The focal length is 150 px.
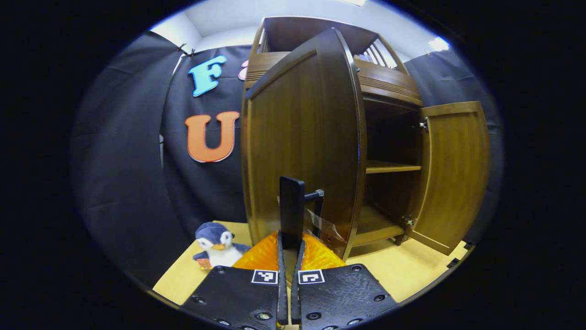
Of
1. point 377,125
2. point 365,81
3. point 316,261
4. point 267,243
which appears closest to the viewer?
point 316,261

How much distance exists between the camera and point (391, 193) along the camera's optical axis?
0.493 meters

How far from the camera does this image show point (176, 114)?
57.0cm

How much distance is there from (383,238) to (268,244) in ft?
1.540

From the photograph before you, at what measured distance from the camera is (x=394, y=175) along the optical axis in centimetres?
47.7

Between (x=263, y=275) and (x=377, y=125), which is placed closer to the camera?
(x=263, y=275)

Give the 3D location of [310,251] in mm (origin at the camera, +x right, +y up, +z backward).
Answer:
(16, -76, -100)

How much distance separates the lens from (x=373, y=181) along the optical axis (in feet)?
2.111

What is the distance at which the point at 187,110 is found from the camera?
0.588 meters

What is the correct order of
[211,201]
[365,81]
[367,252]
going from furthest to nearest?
[211,201] → [367,252] → [365,81]

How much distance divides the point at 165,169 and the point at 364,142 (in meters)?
0.880

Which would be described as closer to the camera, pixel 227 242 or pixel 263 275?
pixel 263 275

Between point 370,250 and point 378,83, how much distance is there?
0.611 meters

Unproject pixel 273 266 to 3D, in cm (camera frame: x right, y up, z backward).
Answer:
(-1.2, -7.7, -8.0)

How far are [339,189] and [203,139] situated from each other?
28.22 inches

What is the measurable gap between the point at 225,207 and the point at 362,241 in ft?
2.149

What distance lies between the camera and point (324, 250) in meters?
0.101

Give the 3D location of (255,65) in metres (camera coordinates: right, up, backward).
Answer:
(-0.088, 0.284, -0.270)

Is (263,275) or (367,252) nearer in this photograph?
(263,275)

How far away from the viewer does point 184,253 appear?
1.160 feet

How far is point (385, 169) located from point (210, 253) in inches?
20.35

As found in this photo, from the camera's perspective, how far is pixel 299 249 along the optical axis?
0.106 m

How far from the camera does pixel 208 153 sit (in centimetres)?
64.2
